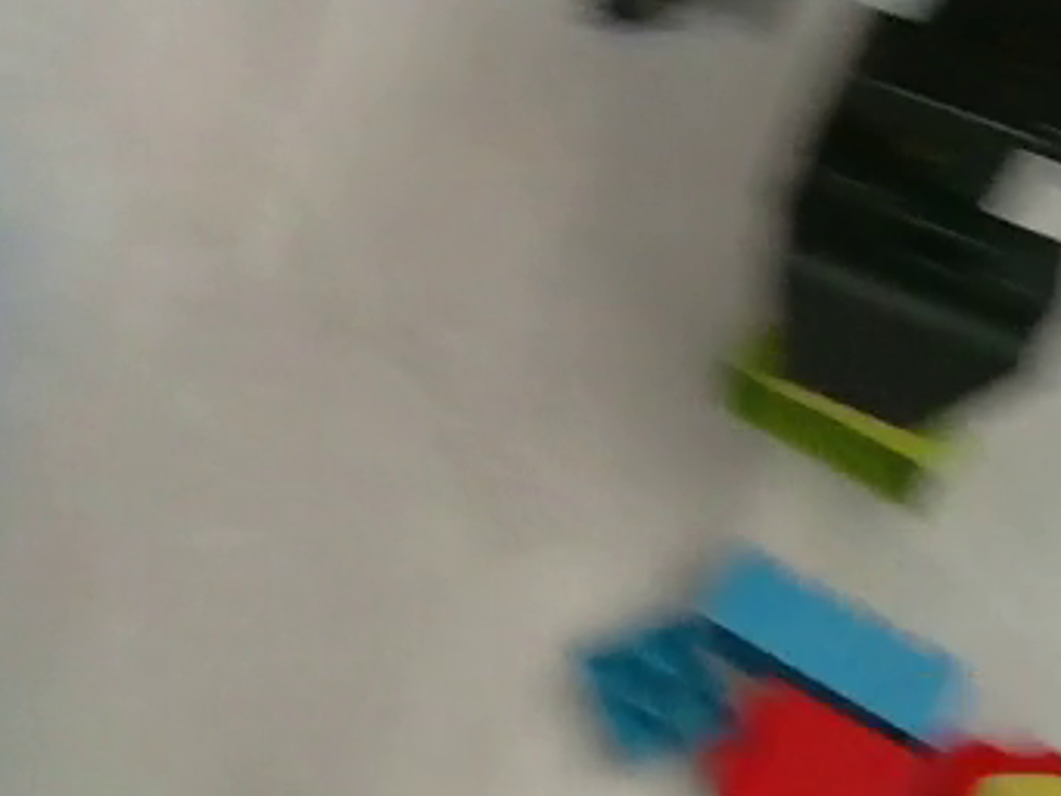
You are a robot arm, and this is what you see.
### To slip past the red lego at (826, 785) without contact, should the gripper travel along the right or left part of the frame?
Left

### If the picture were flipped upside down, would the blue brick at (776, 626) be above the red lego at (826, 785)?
No

